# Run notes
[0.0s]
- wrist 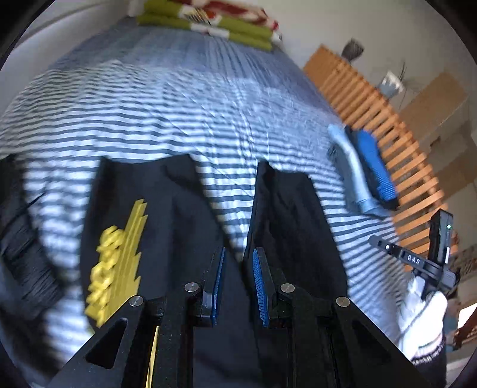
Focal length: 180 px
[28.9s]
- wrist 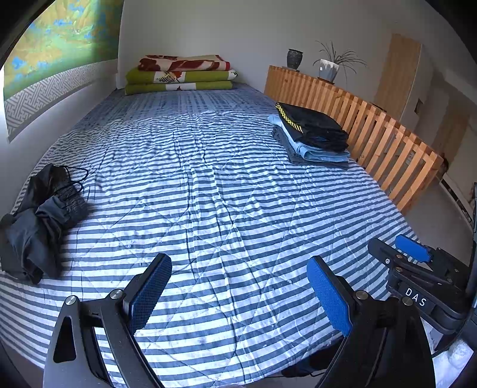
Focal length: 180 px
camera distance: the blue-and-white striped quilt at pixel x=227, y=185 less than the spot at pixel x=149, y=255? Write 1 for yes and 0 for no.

0

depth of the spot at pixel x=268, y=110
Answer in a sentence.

The distance between the lens and the spot at pixel x=268, y=110 is 101.1 centimetres.

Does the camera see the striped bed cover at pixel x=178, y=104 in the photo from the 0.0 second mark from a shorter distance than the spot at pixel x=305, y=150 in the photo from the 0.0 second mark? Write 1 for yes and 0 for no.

1

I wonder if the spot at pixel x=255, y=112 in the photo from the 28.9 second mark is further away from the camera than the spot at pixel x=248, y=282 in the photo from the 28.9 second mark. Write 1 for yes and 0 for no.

1

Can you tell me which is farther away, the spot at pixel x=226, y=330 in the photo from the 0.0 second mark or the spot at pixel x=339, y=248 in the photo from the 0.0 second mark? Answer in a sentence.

Between the spot at pixel x=226, y=330 in the photo from the 0.0 second mark and the spot at pixel x=339, y=248 in the photo from the 0.0 second mark, the greater distance from the camera belongs to the spot at pixel x=339, y=248 in the photo from the 0.0 second mark.

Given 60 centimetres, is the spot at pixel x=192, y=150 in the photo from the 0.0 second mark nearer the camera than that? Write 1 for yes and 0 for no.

1

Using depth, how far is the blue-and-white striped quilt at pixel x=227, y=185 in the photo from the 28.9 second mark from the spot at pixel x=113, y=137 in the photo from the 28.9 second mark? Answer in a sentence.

The distance separating the blue-and-white striped quilt at pixel x=227, y=185 in the photo from the 28.9 second mark and the spot at pixel x=113, y=137 in the photo from the 28.9 second mark is roughly 55.2 centimetres.

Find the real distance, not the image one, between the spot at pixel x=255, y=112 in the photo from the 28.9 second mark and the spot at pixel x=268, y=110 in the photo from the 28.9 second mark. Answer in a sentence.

The estimated distance from the spot at pixel x=268, y=110 in the photo from the 28.9 second mark to the spot at pixel x=255, y=112 in the photo from the 28.9 second mark is 13.7 centimetres.

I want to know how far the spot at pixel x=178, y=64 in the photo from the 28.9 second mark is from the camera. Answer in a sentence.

As far as I can tell, the spot at pixel x=178, y=64 in the photo from the 28.9 second mark is 106.7 centimetres from the camera.

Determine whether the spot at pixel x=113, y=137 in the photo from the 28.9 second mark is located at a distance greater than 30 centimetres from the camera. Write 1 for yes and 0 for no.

1

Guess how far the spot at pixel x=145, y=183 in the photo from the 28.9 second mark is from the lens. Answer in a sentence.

In camera coordinates, the spot at pixel x=145, y=183 in the photo from the 28.9 second mark has a depth of 42.8 centimetres.

